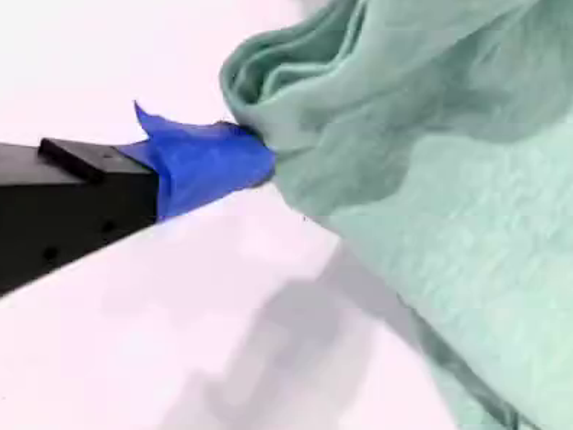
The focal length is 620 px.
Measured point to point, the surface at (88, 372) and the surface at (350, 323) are five inches apart.
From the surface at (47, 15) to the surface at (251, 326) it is ten inches.
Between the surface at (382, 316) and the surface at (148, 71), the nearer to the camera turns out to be the surface at (382, 316).
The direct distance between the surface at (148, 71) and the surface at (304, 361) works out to seven inches.
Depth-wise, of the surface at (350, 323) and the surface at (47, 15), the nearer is the surface at (350, 323).
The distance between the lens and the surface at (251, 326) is nine inches.
